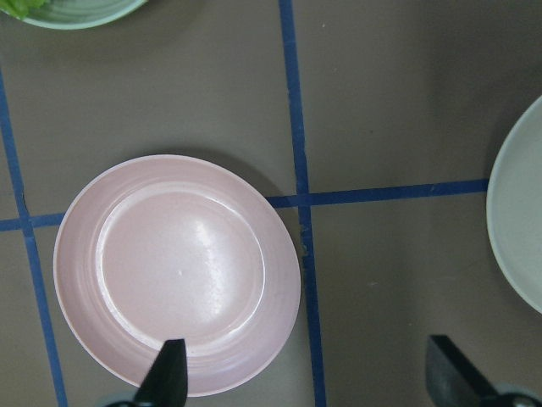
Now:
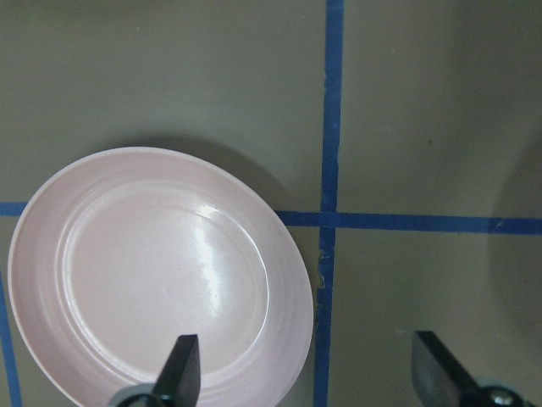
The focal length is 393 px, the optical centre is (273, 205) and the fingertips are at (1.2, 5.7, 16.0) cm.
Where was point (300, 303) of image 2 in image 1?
[290, 270]
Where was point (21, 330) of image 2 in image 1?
[67, 318]
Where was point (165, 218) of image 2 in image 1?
[177, 212]
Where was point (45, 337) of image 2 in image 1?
[85, 323]
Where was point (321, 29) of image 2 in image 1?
[281, 58]
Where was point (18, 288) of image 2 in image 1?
[62, 284]
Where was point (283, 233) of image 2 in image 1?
[272, 215]
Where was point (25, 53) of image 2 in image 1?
[55, 96]
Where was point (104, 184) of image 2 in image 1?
[126, 189]
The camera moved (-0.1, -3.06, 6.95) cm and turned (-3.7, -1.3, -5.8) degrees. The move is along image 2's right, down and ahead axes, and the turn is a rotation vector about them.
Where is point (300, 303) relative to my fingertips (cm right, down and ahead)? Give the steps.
Match in image 1: (290, 270)
Lens distortion: small
Corrected for the turn = (290, 270) rotated by (3.7, 1.3, 5.8) degrees = (293, 246)
Disparity in y = 246 - 303 = -57 px
Pixels from centre = 246 - 205 = 41 px
Depth = (focal length · move down - pixels from centre · move ahead) / disparity = (393 · (-3.06) - 41 · 6.95) / (-57) = (-1202.58 - 284.95) / (-57) = -1487.53 / (-57) = 26.1 cm
Right of the camera = (x - centre x) · depth / focal length = (300 - 273) · 26.1 / 393 = 1.8 cm
Down from the camera = (y - centre y) · depth / focal length = (303 - 205) · 26.1 / 393 = 6.5 cm
From the fingertips = (right, down, depth) - fingertips = (1.8, 6.5, 26.1) - (1.2, 5.7, 16.0) = (0.6, 0.8, 10.1) cm
Between the fingers? no
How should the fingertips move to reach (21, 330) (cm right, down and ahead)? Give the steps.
Match in image 1: (67, 318)
Lens distortion: small
Corrected for the turn = (67, 318) rotated by (3.7, 1.3, 5.8) degrees = (72, 270)
Disparity in y = 270 - 330 = -60 px
Pixels from centre = 270 - 205 = 65 px
Depth = (focal length · move down - pixels from centre · move ahead) / disparity = (393 · (-3.06) - 65 · 6.95) / (-60) = (-1202.58 - 451.75) / (-60) = -1654.33 / (-60) = 27.6 cm
Right of the camera = (x - centre x) · depth / focal length = (21 - 273) · 27.6 / 393 = -17.7 cm
Down from the camera = (y - centre y) · depth / focal length = (330 - 205) · 27.6 / 393 = 8.8 cm
From the fingertips = (right, down, depth) - fingertips = (-17.7, 8.8, 27.6) - (1.2, 5.7, 16.0) = (-18.9, 3.1, 11.6) cm
Between the fingers? no
